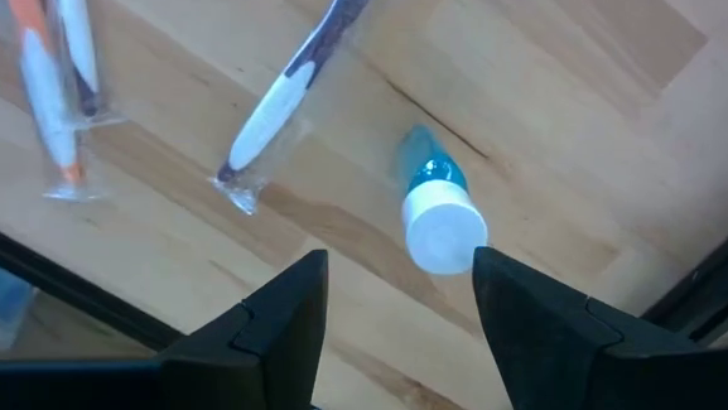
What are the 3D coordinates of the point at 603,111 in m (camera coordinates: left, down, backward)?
(-0.110, -0.043, -0.184)

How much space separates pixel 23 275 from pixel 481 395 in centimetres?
27.4

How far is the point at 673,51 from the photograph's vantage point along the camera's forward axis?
174 millimetres

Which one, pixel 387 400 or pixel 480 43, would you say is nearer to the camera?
pixel 480 43

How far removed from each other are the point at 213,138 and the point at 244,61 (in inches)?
1.55

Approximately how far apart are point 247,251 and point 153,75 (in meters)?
0.10

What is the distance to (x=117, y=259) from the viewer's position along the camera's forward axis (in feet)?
0.73

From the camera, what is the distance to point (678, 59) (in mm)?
175

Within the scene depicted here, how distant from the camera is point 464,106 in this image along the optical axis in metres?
0.19

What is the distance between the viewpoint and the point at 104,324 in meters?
0.24

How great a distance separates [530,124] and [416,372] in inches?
6.08

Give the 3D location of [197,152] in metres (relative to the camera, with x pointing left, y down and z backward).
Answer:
(0.081, -0.026, -0.199)

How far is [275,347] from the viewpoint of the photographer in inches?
2.42

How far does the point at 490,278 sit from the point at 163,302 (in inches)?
7.94

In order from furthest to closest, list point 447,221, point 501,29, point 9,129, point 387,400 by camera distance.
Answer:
point 387,400, point 9,129, point 501,29, point 447,221

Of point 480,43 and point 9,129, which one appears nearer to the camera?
point 480,43

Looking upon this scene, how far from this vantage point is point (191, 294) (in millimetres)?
230

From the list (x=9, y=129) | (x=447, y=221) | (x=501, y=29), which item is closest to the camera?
(x=447, y=221)

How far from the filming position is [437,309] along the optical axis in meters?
0.23

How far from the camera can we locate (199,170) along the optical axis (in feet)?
0.67

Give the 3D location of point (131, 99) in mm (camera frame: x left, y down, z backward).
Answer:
(108, -49, -191)

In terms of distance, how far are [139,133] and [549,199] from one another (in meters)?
0.20
